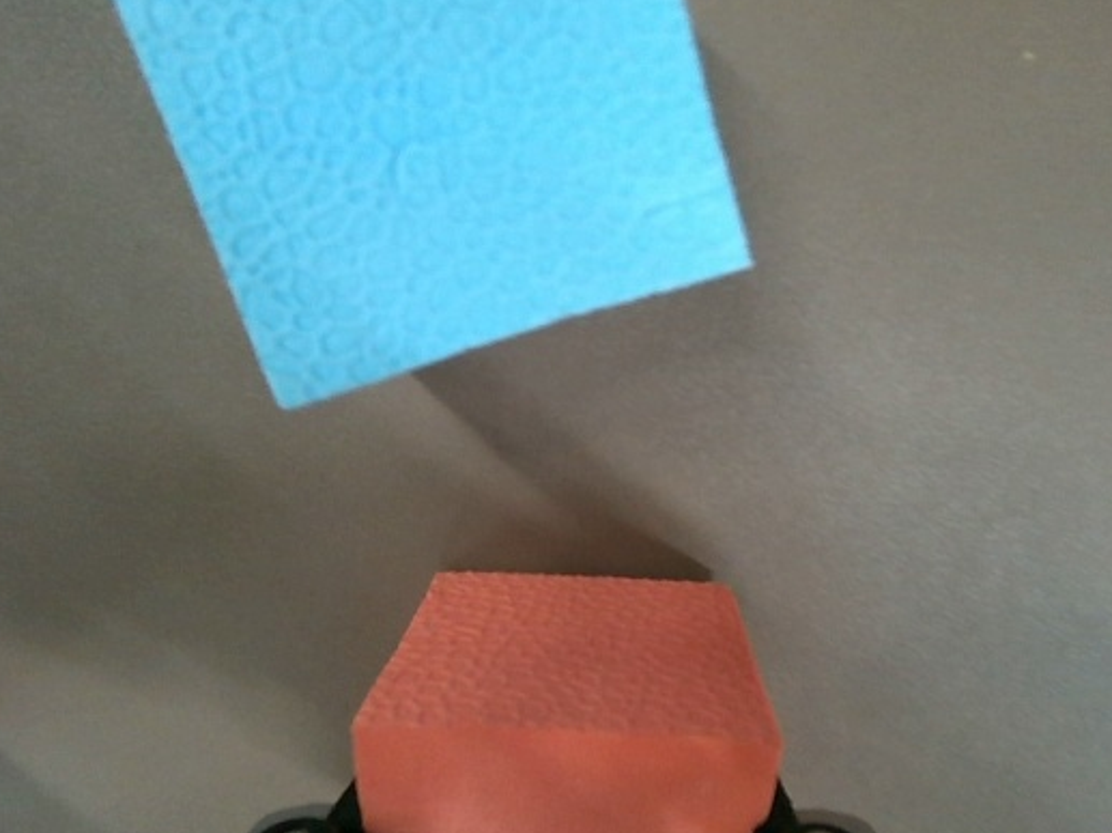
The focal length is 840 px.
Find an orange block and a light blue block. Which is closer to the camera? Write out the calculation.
Orange block: pixel (568, 739), depth: about 11.5 cm
Light blue block: pixel (444, 151), depth: about 9.3 cm
Depths: 9.3 < 11.5
Closer: light blue block
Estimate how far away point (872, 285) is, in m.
0.160
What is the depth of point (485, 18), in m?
0.090
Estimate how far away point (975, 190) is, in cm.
15.6
